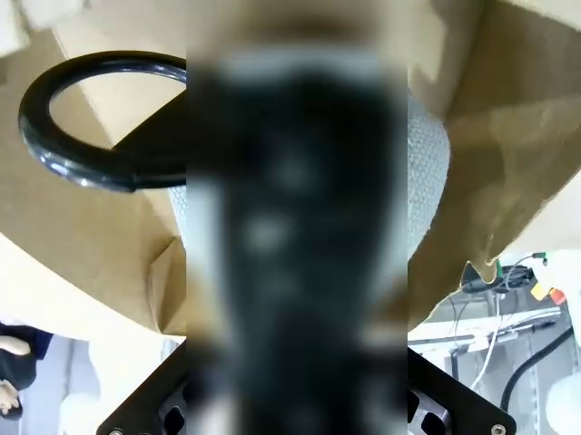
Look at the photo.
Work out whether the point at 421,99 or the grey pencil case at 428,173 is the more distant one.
point at 421,99
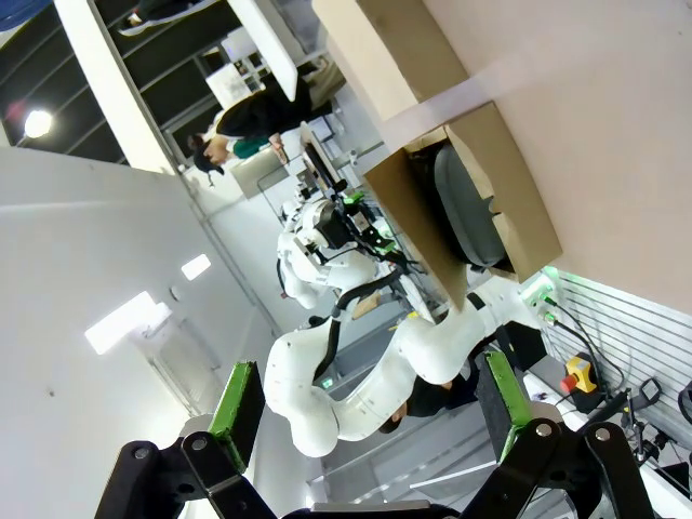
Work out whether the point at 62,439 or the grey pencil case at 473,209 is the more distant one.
point at 62,439
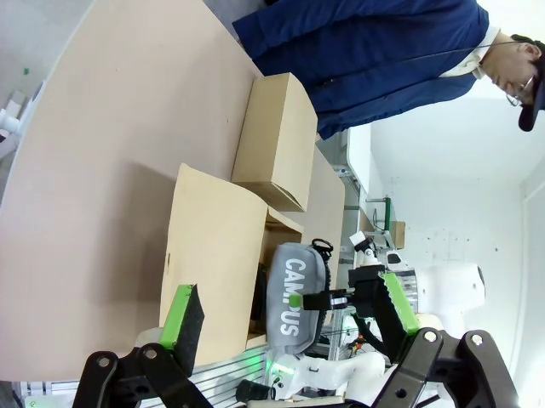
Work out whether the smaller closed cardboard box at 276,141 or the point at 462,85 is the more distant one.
point at 462,85
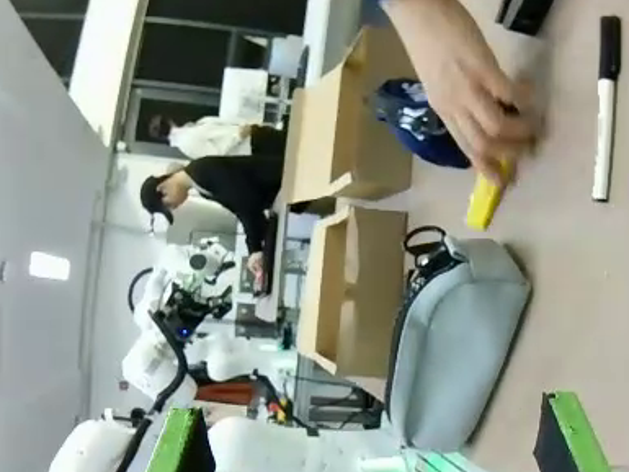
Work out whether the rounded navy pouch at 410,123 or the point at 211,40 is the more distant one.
point at 211,40
